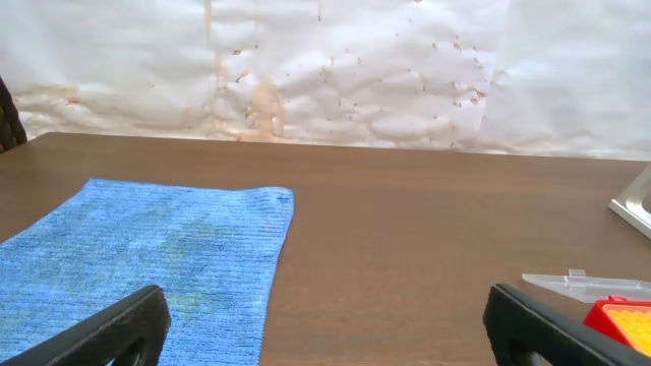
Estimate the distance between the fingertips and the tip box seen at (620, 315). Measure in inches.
10.6 inches

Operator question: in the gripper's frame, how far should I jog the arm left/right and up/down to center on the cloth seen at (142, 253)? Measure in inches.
Left: 8.0 inches, down: 5.9 inches

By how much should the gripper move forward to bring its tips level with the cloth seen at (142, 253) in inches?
7.8 inches

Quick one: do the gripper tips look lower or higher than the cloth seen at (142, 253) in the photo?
Lower

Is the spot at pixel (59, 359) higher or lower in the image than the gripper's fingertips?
Lower

